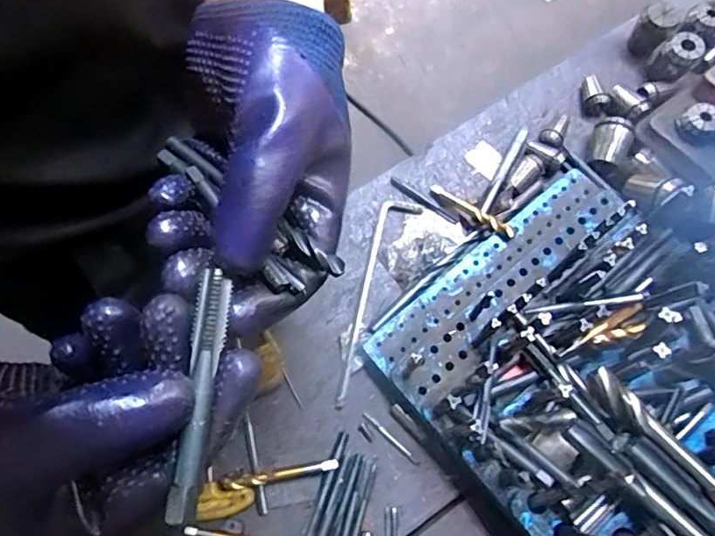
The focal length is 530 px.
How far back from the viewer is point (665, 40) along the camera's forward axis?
1.541 ft

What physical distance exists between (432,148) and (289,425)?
262 millimetres

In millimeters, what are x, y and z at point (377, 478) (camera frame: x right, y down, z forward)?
(14, 149, 380)

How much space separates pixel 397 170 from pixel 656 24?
0.260 m

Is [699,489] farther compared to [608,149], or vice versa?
[608,149]

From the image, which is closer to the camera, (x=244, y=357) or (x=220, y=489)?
(x=244, y=357)

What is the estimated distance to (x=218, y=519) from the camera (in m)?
0.370

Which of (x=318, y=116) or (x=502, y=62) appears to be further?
(x=502, y=62)

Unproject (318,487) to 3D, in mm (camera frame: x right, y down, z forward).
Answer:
(-28, 156, 380)

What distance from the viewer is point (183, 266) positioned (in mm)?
215

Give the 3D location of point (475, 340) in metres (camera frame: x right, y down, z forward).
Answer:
(0.084, 0.052, 0.387)

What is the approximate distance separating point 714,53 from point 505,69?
104.9 centimetres

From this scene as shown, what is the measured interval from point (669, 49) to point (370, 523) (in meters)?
0.457

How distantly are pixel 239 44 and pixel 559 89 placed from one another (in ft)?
1.187

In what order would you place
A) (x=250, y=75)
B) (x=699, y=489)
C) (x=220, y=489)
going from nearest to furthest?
(x=250, y=75) → (x=699, y=489) → (x=220, y=489)

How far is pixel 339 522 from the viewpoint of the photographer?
369 millimetres

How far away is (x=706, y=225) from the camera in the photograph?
0.394 metres

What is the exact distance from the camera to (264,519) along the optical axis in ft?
1.221

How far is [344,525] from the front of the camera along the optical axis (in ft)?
1.205

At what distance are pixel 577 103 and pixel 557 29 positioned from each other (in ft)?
3.856

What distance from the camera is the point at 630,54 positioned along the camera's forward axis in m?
0.496

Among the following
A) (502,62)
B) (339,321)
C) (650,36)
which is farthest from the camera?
(502,62)

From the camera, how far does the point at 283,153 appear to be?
209mm
